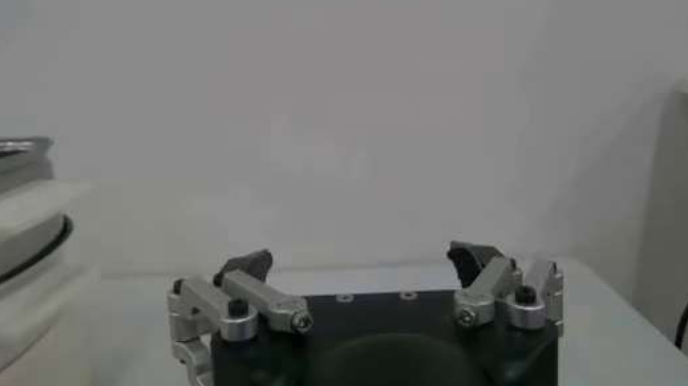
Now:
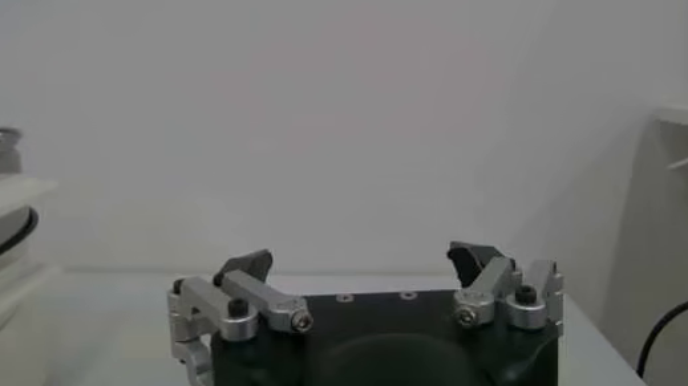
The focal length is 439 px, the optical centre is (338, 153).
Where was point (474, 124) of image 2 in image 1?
[492, 108]
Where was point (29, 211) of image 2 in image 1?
[63, 217]
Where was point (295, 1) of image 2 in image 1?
out of view
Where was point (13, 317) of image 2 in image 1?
[56, 321]
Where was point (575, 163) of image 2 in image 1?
[596, 142]
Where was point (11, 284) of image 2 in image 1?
[54, 288]
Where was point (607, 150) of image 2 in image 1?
[628, 126]
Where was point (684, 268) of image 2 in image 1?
out of view
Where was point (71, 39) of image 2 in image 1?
[87, 48]
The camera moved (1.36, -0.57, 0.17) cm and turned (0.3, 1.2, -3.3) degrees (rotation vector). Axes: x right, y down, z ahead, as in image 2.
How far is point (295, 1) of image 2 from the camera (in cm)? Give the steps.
Same point in image 1: out of view, so can't triangulate
Estimated depth ≈ 52.9 cm
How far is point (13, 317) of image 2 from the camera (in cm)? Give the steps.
Same point in image 1: (56, 321)
Lens distortion: small
Without the rotation = (56, 321) rotated by (-0.3, -1.2, 3.3) degrees = (33, 309)
Disparity in x = 33 - 13 = 20 px
Pixels from centre = 33 - 338 = -305 px
Depth = (focal length * move right - pixels from centre * move ahead) / disparity = (439 * 1.36 - (-305) * 0.17) / 20 = (597.04 - (-51.85)) / 20 = 648.89 / 20 = 32.4 cm
